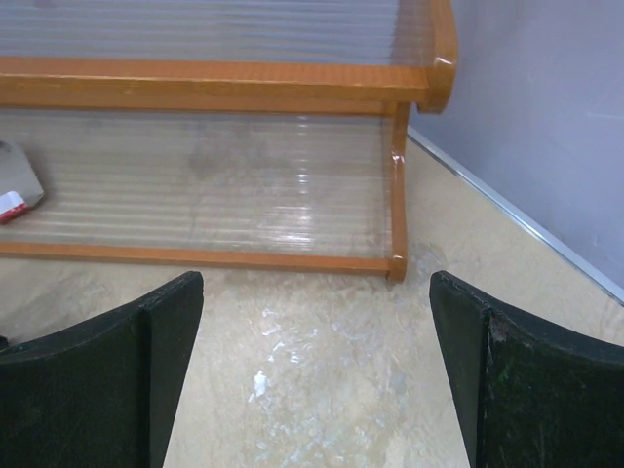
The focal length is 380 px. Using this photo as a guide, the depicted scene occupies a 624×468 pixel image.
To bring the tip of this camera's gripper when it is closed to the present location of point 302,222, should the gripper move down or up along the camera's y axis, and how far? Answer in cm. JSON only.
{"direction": "up", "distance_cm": 3.0}

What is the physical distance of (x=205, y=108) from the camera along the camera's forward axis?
1.248 feet

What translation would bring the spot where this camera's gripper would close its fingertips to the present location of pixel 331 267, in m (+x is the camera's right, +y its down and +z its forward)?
(0.011, 0.005, 0.131)

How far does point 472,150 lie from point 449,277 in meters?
0.298

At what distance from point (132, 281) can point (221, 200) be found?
0.100m

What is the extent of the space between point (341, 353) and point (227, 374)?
0.273ft

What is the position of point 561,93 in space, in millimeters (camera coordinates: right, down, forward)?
(185, -112, 289)

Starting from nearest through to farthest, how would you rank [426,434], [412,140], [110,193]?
[426,434] < [110,193] < [412,140]

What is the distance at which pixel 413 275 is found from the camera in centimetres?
30.8

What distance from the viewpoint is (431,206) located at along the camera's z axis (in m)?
0.341

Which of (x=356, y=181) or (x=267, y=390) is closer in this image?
(x=267, y=390)

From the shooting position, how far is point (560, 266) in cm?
31.1

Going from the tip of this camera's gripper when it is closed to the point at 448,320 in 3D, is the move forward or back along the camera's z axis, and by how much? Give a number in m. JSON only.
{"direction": "back", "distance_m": 0.019}

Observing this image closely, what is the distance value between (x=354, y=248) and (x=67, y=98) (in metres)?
0.318

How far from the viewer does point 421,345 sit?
11.09 inches

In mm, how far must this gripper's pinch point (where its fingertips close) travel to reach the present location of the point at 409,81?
109

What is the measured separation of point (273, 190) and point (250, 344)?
13.9 cm

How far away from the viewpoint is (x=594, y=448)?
0.214 feet

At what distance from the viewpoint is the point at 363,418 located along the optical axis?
258 mm

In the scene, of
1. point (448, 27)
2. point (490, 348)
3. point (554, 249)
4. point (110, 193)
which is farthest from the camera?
point (110, 193)

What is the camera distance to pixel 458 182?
353 millimetres

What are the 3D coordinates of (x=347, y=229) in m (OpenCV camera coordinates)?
(0.025, -0.008, 0.328)

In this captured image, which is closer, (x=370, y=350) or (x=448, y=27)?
(x=448, y=27)

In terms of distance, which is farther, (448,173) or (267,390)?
(448,173)

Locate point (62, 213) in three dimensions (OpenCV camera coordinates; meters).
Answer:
(-0.228, -0.023, 0.337)

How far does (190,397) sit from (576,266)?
32.0 cm

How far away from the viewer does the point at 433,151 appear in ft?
1.281
